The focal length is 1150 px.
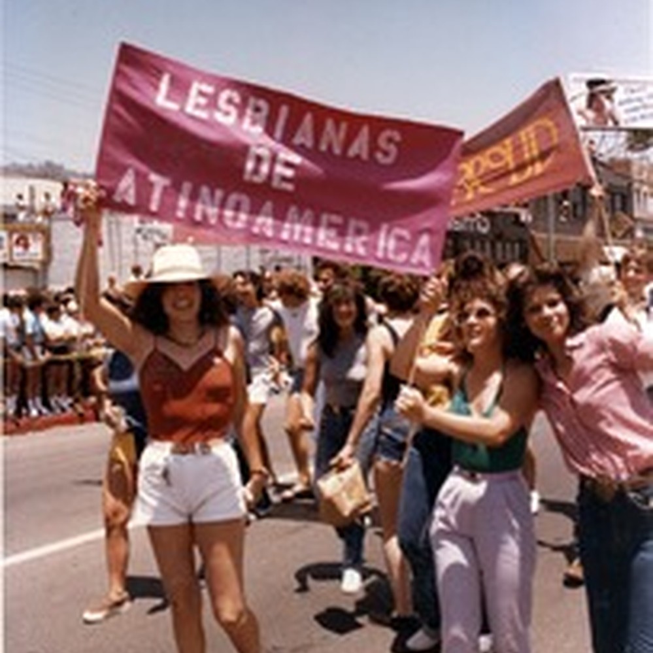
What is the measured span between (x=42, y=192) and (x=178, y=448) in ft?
146

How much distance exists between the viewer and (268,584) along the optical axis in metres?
6.30

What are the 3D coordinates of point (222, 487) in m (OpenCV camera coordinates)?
(-0.38, 0.60, 4.25)

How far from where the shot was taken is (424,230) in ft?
16.0

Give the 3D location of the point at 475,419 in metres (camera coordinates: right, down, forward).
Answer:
(0.50, 0.31, 3.84)

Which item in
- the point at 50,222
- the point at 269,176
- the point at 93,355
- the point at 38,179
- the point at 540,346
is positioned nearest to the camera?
the point at 540,346

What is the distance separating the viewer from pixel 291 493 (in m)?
8.72

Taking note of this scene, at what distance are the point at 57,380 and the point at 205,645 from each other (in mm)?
12013

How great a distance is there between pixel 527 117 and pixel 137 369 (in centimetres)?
223

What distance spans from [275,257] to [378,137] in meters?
29.6

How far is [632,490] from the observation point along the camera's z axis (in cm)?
357

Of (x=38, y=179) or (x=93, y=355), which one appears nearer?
(x=93, y=355)

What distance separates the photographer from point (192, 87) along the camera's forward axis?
15.6 ft

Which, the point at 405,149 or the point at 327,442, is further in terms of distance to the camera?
the point at 327,442

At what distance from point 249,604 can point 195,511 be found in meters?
1.85

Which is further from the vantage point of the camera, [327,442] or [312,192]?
[327,442]

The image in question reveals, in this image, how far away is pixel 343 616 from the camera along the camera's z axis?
5719mm

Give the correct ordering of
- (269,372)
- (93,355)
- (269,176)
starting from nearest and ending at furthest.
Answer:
(269,176) < (269,372) < (93,355)

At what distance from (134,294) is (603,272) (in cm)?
219

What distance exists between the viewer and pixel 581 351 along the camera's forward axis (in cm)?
366

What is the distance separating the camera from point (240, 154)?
4793mm

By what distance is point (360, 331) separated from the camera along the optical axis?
20.6ft

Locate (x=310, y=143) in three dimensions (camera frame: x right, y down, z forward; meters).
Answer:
(-0.07, -0.78, 4.92)
